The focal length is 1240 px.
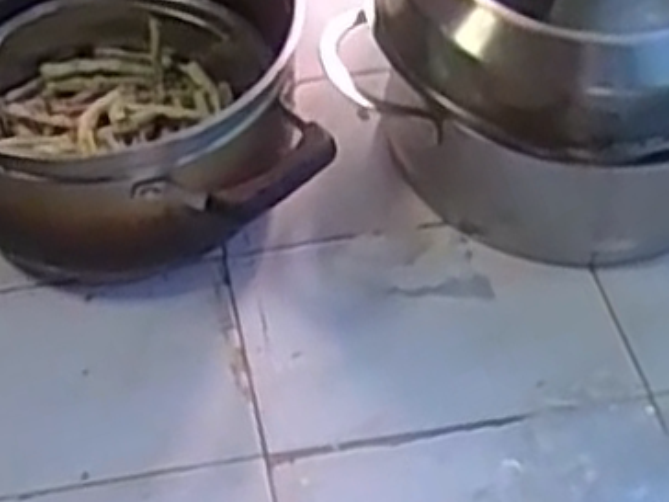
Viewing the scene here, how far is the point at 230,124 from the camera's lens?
672mm

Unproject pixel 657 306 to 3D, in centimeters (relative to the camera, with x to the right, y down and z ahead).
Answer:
(18.8, 3.2, 76.9)

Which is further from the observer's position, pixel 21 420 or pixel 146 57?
pixel 146 57

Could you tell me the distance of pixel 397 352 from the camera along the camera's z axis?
735 millimetres

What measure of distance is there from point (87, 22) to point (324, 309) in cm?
26.3

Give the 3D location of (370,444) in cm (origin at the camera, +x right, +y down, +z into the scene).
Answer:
(1.8, 10.7, 69.8)

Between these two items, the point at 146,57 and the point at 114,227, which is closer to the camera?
the point at 114,227

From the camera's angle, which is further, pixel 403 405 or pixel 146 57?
pixel 146 57

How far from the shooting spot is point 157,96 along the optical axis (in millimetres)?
803

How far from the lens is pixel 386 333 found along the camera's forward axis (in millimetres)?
742

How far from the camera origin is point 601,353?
738 millimetres

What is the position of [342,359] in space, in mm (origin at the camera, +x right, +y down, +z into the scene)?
(4, 63, 730)

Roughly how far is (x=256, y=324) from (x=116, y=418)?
10.1cm

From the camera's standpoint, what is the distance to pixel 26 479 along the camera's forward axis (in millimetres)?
672

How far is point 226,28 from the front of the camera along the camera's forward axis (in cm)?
83.3

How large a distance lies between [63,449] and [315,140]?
221 millimetres

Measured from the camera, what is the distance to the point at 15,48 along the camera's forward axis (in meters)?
0.82

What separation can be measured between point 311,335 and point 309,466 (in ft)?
0.28

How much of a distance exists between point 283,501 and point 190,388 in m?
0.09

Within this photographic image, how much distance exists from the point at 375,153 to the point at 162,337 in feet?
0.63

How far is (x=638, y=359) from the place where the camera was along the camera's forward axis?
742 millimetres
